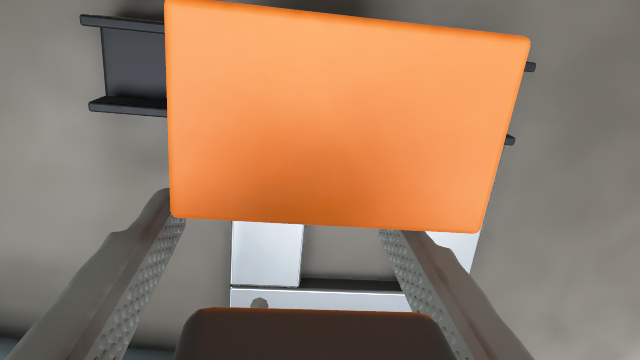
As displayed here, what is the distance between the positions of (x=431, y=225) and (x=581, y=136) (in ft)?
0.504

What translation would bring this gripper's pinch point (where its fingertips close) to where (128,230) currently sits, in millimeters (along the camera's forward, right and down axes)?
(-44, -45, 2)

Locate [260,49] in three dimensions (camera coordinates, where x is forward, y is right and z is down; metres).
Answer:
(0.085, -0.013, -0.028)

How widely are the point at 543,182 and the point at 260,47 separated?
0.621 ft

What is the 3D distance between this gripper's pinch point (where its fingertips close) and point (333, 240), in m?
0.058

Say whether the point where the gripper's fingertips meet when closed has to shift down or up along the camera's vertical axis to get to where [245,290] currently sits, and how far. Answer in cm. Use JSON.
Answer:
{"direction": "down", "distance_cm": 4.4}

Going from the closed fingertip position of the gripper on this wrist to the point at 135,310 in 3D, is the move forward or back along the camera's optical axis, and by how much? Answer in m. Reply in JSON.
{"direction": "back", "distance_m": 0.060}

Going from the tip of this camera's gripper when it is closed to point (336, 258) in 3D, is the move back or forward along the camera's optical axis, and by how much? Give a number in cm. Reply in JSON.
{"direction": "forward", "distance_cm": 5.5}

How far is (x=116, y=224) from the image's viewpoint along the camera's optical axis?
20.5 cm

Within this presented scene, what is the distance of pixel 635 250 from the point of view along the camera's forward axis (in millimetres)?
238

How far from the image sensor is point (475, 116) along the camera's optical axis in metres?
0.094

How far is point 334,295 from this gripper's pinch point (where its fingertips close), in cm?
7.3

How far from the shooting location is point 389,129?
0.306ft

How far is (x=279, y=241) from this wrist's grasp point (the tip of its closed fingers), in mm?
39

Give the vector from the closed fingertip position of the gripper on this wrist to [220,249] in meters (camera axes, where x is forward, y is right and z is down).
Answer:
(0.047, -0.039, 0.023)

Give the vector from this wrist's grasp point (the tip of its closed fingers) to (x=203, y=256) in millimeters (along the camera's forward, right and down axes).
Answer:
(48, -48, 27)

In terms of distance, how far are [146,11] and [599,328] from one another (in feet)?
1.035

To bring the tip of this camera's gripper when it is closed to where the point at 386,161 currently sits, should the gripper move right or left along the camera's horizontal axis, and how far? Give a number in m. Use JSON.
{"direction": "right", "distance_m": 0.030}

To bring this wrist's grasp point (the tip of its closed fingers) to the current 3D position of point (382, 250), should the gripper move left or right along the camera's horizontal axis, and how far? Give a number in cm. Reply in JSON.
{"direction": "right", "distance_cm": 4.9}

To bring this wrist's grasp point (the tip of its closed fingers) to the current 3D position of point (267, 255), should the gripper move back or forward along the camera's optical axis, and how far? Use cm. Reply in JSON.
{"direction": "forward", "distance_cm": 3.7}
